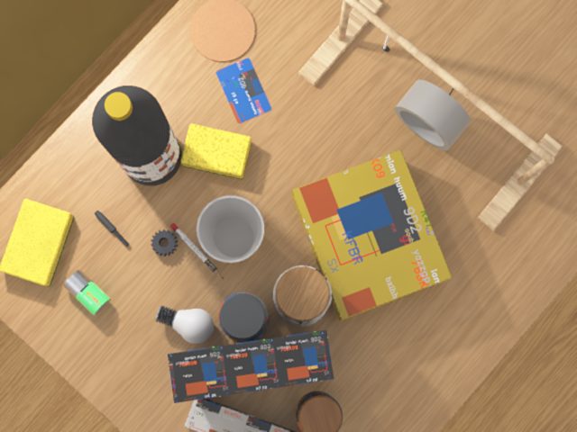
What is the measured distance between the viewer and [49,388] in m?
2.089

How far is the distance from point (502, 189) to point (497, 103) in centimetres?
12.9

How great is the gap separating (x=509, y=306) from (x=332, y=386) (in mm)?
277

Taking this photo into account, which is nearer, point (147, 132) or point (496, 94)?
point (147, 132)

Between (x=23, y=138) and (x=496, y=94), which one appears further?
(x=23, y=138)

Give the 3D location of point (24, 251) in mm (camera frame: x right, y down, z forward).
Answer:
(-370, 50, 1488)

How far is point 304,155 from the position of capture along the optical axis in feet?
5.048

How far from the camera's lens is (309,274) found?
1.388 m

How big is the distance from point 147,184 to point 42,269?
0.189m

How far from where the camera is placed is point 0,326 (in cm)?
210.6

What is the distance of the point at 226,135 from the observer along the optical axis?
150.8 cm

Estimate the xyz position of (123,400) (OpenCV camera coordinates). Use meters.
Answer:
(-0.231, 0.259, 1.491)

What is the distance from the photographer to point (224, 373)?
3.916 feet

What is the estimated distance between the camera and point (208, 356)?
1196 mm

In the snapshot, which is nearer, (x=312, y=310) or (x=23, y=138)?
(x=312, y=310)

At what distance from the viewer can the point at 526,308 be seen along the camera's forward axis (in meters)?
1.509

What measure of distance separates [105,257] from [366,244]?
1.225ft
